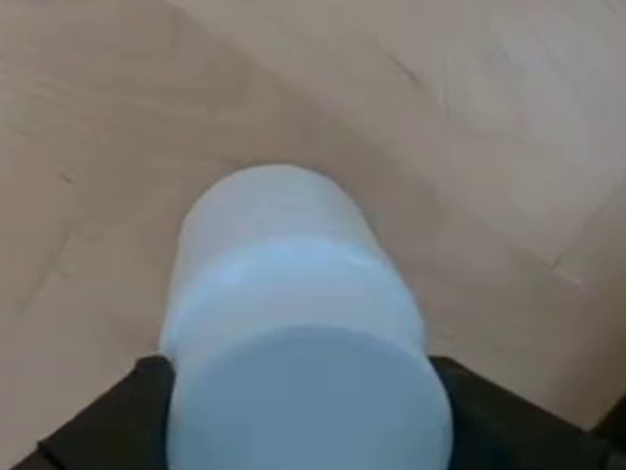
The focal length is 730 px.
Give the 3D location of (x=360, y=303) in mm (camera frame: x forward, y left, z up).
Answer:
(87, -5, -8)

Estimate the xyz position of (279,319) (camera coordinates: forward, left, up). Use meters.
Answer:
(0.081, 0.004, -0.010)

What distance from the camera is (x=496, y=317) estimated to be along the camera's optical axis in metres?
0.169

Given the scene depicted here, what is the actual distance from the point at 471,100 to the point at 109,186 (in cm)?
7.5

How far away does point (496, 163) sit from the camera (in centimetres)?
15.7

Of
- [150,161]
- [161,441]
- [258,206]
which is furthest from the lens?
[150,161]

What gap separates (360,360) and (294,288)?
0.041 feet

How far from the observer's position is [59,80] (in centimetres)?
13.7

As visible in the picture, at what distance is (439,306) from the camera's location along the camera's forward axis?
0.543ft

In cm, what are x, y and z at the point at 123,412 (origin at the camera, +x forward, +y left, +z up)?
(8.0, 2.2, -2.0)

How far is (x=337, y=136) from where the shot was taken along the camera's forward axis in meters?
0.150

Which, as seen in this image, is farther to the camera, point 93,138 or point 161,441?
point 93,138

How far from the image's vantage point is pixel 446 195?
15.8cm

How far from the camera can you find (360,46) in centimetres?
14.5

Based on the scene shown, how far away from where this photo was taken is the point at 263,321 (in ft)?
0.268

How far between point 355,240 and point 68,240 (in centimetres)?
7.0

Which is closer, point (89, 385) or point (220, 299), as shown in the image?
point (220, 299)

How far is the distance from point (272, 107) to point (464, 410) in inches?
3.10

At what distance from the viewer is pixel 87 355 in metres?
0.155

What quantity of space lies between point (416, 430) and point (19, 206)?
0.097 metres

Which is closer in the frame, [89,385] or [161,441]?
[161,441]

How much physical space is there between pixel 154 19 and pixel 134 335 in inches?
2.62

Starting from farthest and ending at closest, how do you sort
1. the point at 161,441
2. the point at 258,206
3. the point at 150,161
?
the point at 150,161, the point at 258,206, the point at 161,441
